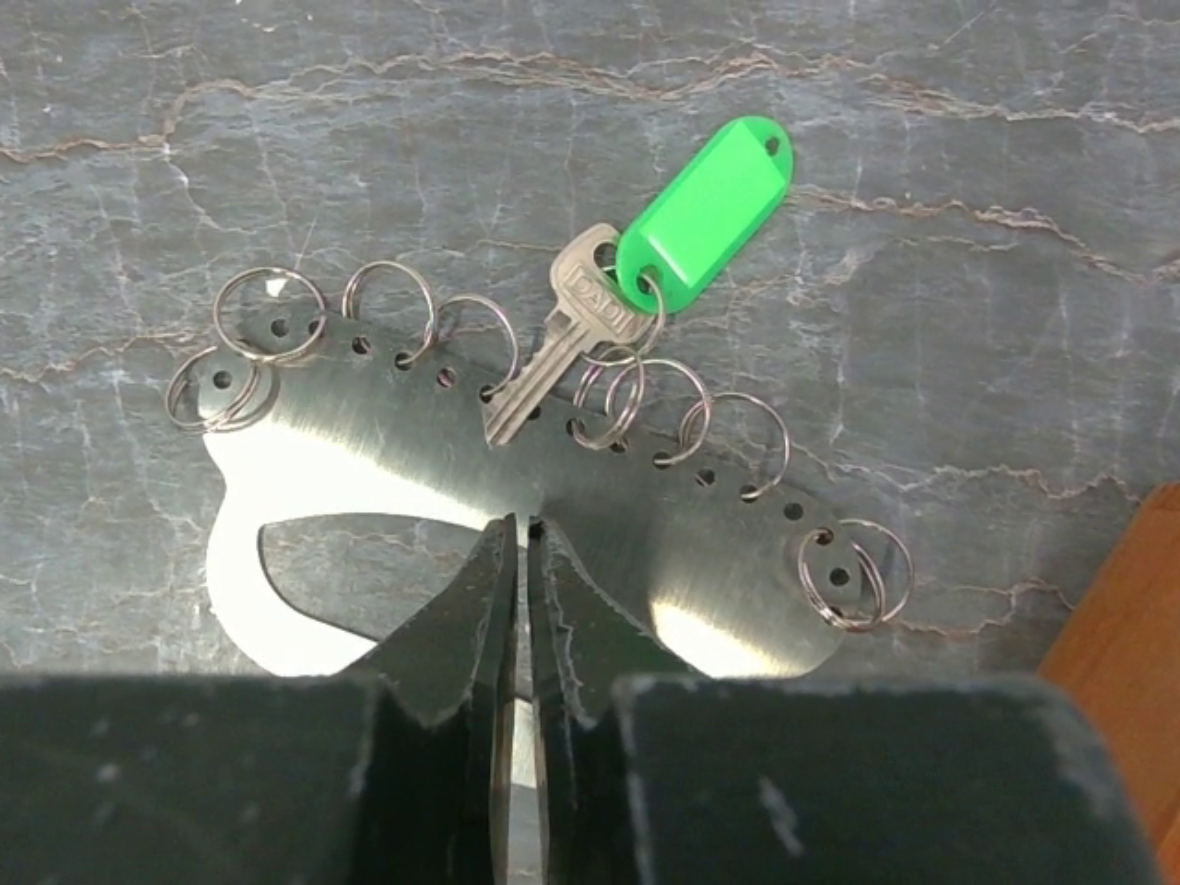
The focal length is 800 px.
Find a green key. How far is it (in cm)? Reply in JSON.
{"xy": [716, 203], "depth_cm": 17.3}
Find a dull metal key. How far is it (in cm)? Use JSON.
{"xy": [590, 321], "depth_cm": 17.7}
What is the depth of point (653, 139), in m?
0.180
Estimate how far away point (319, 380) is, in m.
0.178
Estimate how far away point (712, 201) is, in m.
0.173
